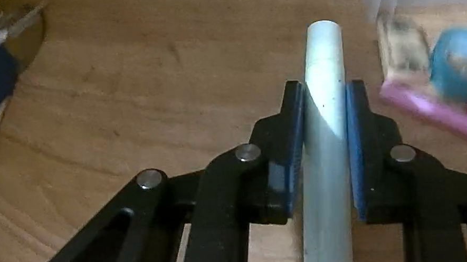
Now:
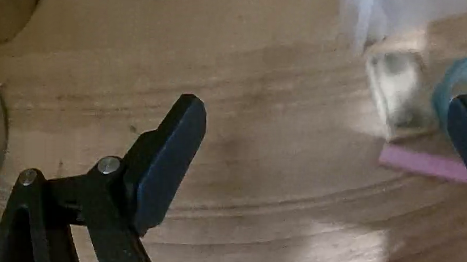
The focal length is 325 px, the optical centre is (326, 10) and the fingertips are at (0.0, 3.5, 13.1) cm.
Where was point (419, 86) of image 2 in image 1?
[418, 45]
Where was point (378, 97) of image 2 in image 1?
[384, 47]
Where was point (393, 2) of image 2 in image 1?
out of view
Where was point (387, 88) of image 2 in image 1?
[392, 40]
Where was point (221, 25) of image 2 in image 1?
out of view
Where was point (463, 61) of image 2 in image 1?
[456, 32]
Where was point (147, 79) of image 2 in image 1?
[193, 14]
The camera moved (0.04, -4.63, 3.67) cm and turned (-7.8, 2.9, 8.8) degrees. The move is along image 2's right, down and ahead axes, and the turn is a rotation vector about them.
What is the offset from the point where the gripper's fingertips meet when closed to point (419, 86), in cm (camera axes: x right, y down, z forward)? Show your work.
Match in image 1: (418, 45)
Lens distortion: small
Without the rotation = (418, 45) rotated by (7.8, -2.9, -8.8) degrees = (401, -12)
Disparity in y = -12 − 86 = -98 px
Pixels from centre = -12 − 10 = -22 px
Depth = (focal length × move down − pixels from centre × move ahead) / disparity = (325 × (-4.63) − (-22) × 3.67) / (-98) = (-1504.75 − (-80.74)) / (-98) = -1424.01 / (-98) = 14.5 cm
Right of the camera ≈ 4.3 cm
Down from the camera ≈ 3.6 cm
Offset = (right, down, depth) − fingertips = (4.3, 3.6, 14.5) − (0.0, 3.5, 13.1) = (4.3, 0.1, 1.4) cm
Between the fingers? maybe
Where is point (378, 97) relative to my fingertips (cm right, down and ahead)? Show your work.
Match in image 1: (384, 47)
Lens distortion: small
Without the rotation = (384, 47) rotated by (7.8, -2.9, -8.8) degrees = (369, -5)
Disparity in y = -5 − 97 = -102 px
Pixels from centre = -5 − 10 = -15 px
Depth = (focal length × move down − pixels from centre × move ahead) / disparity = (325 × (-4.63) − (-15) × 3.67) / (-102) = (-1504.75 − (-55.05)) / (-102) = -1449.7 / (-102) = 14.2 cm
Right of the camera = (x − centre x) × depth / focal length = (378 − 326) × 14.2 / 325 = 2.3 cm
Down from the camera = (y − centre y) × depth / focal length = (97 − 10) × 14.2 / 325 = 3.8 cm
Offset = (right, down, depth) − fingertips = (2.3, 3.8, 14.2) − (0.0, 3.5, 13.1) = (2.3, 0.3, 1.1) cm
Between the fingers? maybe
